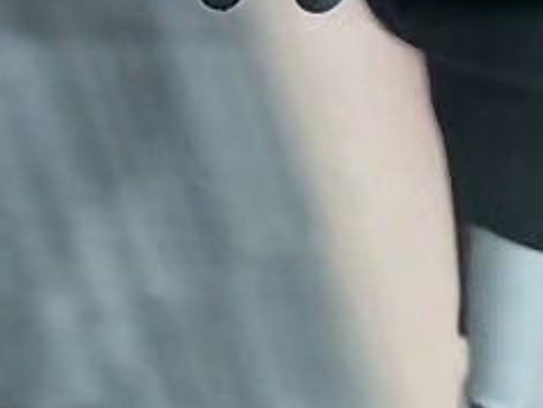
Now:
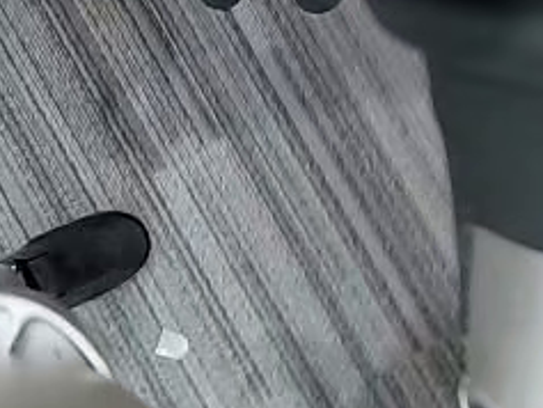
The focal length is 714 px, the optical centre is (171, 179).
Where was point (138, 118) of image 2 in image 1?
out of view
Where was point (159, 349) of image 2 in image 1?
out of view
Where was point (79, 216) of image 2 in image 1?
out of view
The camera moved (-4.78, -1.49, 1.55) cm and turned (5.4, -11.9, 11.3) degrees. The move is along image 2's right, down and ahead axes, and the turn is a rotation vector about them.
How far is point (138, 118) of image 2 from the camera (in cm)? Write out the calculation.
In image 1: out of view, so can't triangulate
Estimated depth ≈ 57.0 cm
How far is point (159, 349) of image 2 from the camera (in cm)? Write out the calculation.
In image 1: out of view, so can't triangulate
Estimated depth ≈ 55.8 cm
